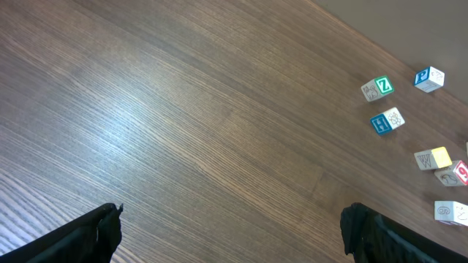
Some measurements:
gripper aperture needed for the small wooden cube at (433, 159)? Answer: approx. 3.0cm
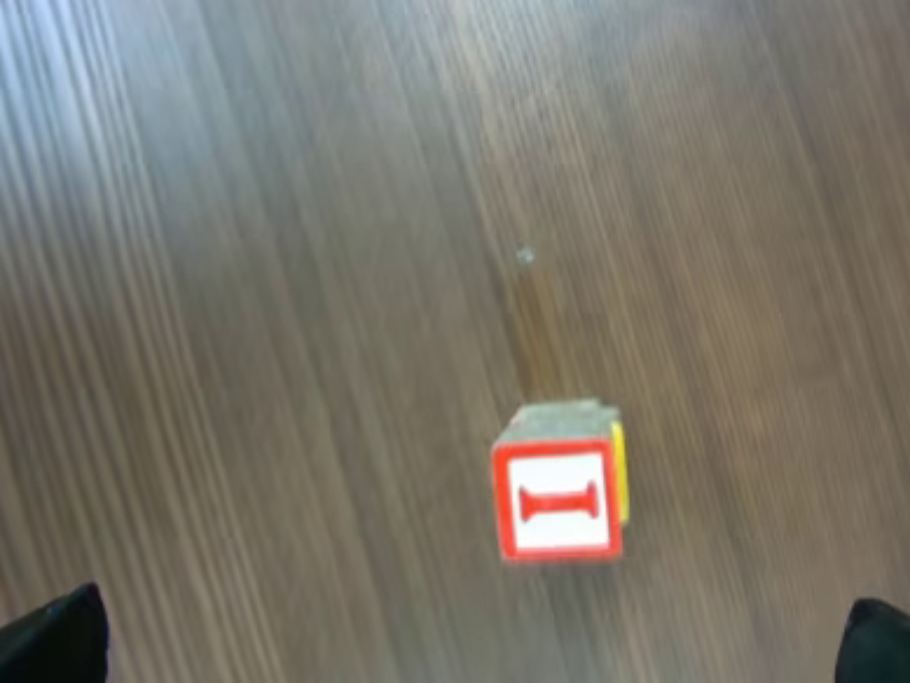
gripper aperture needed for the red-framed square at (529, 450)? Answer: approx. 2.9cm
